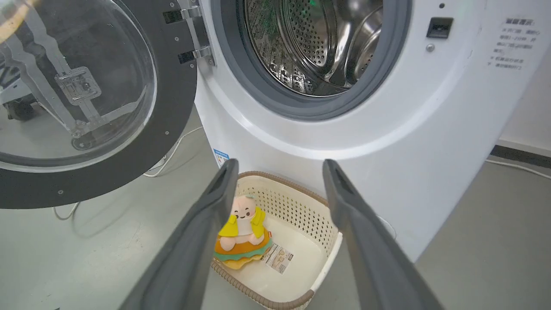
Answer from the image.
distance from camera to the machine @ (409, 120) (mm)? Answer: 300 mm
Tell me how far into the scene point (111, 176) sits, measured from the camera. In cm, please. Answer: 43.3 cm
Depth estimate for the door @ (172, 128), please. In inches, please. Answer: 19.4 in
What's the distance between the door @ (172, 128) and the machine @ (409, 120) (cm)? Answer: 47.1 cm
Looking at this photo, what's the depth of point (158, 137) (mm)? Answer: 480 mm
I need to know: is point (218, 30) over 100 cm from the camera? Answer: no
